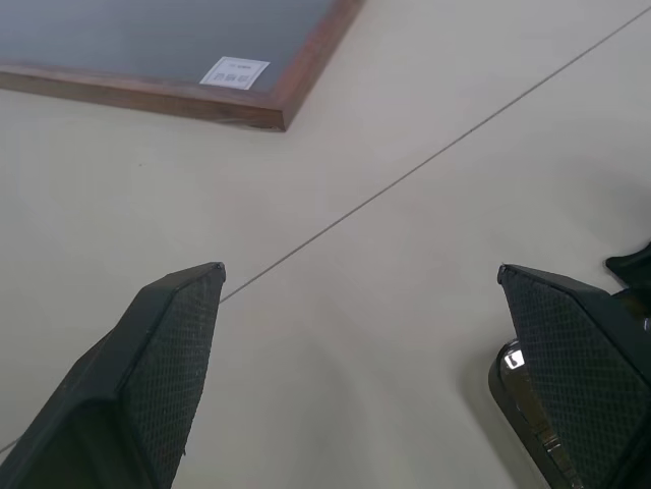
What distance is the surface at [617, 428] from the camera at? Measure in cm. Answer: About 6.1 centimeters
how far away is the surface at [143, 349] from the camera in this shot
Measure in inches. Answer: About 2.4 inches
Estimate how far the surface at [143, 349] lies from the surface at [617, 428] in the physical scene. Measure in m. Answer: About 0.074 meters
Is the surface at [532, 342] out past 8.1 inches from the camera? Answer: No
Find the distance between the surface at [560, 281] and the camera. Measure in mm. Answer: About 83 millimeters
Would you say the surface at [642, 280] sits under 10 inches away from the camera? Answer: Yes
